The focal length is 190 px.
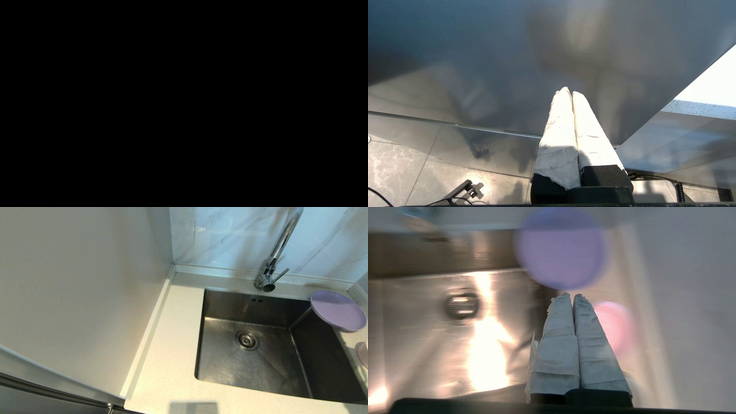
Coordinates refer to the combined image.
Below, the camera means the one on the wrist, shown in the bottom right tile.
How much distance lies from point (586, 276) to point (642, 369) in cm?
25.0

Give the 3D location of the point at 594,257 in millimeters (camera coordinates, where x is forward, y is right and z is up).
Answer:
(451, 101, 131)

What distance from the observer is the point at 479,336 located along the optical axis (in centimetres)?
59.9

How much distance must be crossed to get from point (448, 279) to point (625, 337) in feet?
1.900

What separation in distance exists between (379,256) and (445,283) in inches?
6.76

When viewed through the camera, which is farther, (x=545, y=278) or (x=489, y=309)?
(x=489, y=309)

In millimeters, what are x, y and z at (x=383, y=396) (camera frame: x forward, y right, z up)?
(505, -468, -237)

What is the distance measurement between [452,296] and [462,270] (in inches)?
3.66

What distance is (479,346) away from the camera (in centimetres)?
59.0

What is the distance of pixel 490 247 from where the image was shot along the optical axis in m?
0.533

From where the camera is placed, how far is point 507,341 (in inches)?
23.92

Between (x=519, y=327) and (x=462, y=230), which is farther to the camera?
(x=519, y=327)

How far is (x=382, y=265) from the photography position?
0.517 metres

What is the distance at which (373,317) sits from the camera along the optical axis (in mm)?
550

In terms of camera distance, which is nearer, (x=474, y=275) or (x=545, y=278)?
(x=545, y=278)

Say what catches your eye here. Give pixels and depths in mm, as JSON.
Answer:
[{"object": "plate", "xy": [561, 250], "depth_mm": 446}, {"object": "bowl", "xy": [615, 327], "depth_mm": 434}]

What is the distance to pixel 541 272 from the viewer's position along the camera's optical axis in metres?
0.419

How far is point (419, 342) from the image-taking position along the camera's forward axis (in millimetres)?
561
